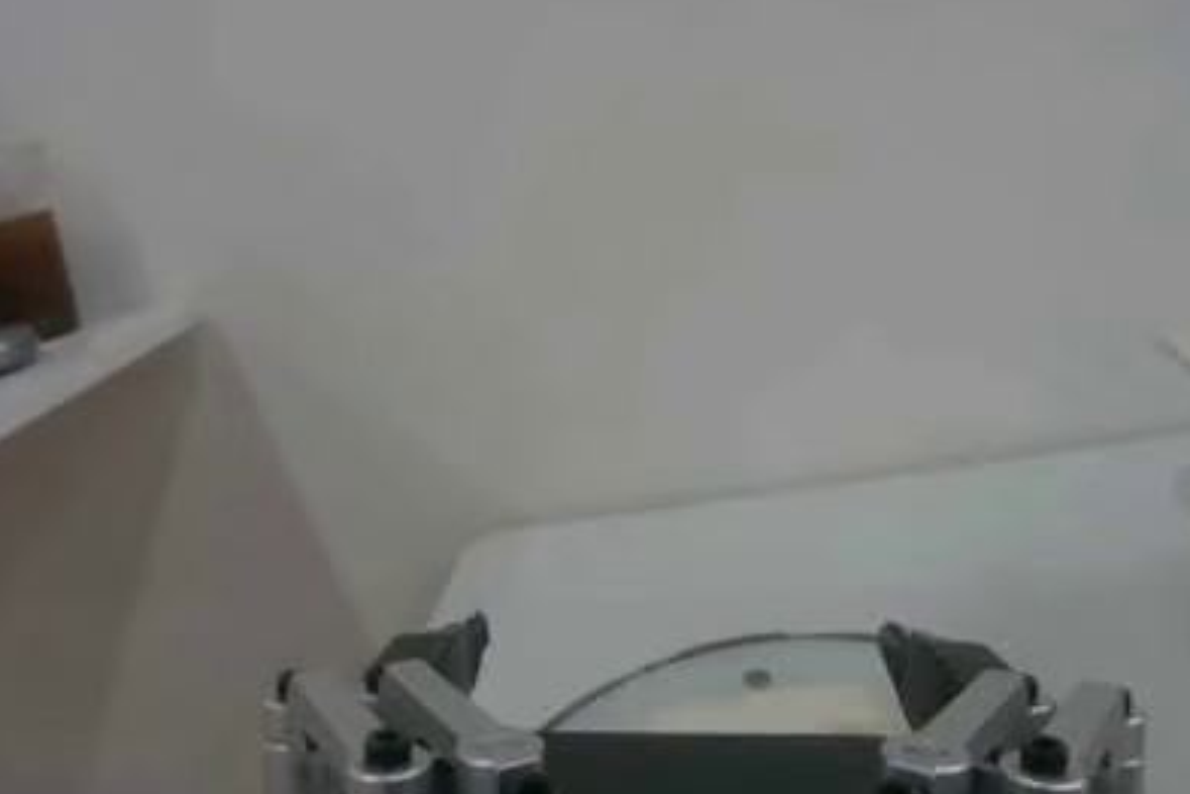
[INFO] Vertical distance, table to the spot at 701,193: 8.3 inches
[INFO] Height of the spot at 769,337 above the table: 4.2 inches
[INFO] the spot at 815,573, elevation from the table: 0.0 inches
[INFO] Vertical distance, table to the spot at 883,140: 8.8 inches
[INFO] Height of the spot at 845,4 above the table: 12.1 inches
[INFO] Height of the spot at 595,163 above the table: 9.5 inches
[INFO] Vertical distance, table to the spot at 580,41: 12.5 inches
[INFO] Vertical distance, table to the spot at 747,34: 11.9 inches
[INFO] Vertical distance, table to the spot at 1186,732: 0.0 inches
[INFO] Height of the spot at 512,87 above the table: 11.7 inches
